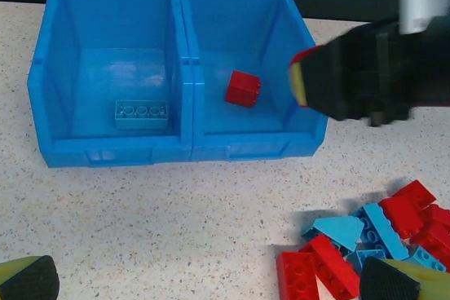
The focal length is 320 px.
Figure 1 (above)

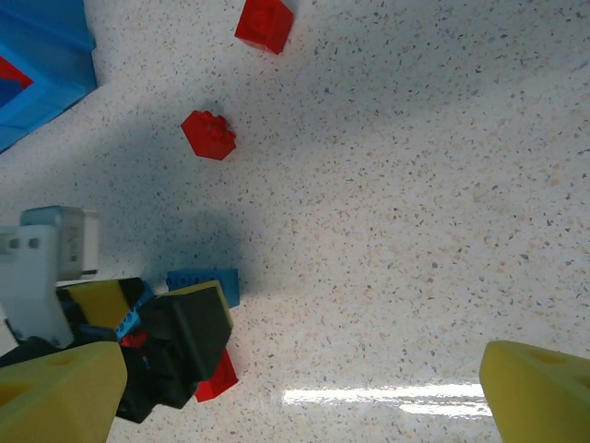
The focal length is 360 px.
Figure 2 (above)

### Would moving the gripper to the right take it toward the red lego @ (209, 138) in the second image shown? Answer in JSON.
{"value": false}

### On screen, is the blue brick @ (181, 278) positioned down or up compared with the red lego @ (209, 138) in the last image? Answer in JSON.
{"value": "down"}

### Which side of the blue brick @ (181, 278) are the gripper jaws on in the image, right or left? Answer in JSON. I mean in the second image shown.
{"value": "right"}

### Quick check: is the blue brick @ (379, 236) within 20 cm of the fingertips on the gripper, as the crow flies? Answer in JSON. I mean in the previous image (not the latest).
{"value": false}

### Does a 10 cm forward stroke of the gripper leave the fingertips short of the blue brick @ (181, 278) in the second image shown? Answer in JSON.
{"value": true}

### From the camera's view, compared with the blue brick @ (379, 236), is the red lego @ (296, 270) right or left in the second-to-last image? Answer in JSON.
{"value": "left"}

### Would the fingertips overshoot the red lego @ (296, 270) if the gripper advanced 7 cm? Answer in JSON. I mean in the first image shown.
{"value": false}

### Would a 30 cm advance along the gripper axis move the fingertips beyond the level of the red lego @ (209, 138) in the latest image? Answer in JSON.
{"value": true}

